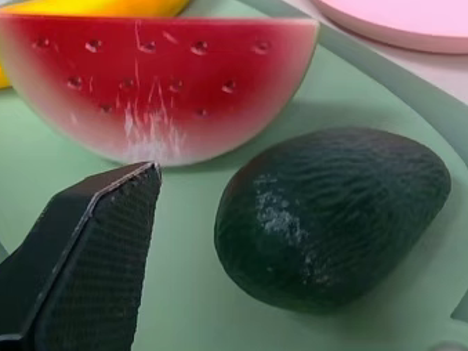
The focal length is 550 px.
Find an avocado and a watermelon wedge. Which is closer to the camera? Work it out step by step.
Avocado: pixel (329, 209), depth ≈ 16.2 cm
Watermelon wedge: pixel (166, 91), depth ≈ 21.5 cm
Compare the depths: 16.2 < 21.5
Closer: avocado
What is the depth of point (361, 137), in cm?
18.9
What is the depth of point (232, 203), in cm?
17.2
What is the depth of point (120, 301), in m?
0.079
